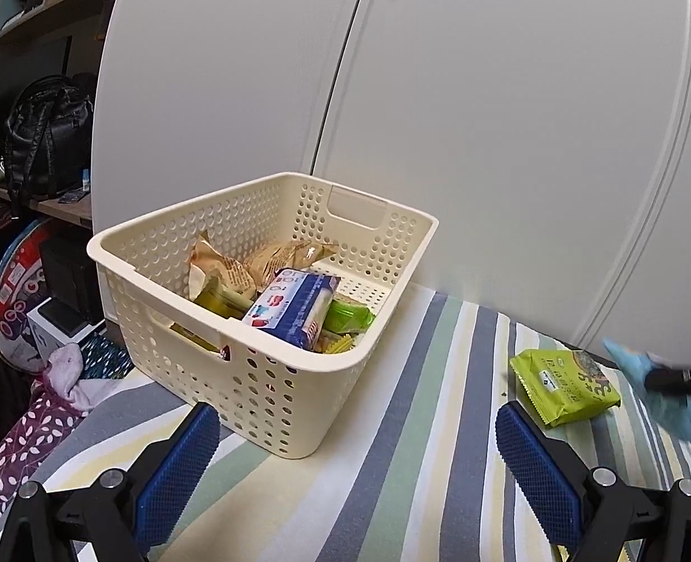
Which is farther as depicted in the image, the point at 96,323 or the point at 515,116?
the point at 96,323

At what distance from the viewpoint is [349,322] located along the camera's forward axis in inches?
11.28

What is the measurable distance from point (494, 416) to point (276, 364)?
0.224 meters

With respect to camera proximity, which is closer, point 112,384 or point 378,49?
point 378,49

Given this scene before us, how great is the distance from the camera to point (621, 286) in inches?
14.95

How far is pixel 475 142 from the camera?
0.365 m

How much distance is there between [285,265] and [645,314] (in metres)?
0.523

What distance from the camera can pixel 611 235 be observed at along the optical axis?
14.14 inches

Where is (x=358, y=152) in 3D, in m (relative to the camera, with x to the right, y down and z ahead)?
(0.015, -0.158, 0.404)

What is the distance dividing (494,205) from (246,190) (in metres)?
0.288

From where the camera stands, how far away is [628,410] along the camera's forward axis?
0.317 metres

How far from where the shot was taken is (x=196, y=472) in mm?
84

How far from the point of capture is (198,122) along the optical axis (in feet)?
1.402

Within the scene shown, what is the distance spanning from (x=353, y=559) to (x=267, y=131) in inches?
17.73

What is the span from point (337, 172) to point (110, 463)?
0.387 metres

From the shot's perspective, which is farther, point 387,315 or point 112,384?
point 112,384

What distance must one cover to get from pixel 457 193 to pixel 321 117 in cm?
19.1

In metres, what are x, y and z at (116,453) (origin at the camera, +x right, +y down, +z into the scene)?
(-0.122, 0.087, 0.135)

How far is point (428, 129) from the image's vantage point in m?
0.373

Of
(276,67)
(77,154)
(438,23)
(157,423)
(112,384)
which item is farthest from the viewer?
(77,154)

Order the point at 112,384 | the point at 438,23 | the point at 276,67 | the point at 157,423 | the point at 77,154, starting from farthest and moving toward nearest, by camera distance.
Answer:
the point at 77,154 → the point at 112,384 → the point at 276,67 → the point at 438,23 → the point at 157,423

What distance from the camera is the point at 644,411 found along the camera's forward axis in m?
0.322

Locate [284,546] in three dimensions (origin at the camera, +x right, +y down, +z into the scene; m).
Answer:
(-0.029, 0.120, 0.122)
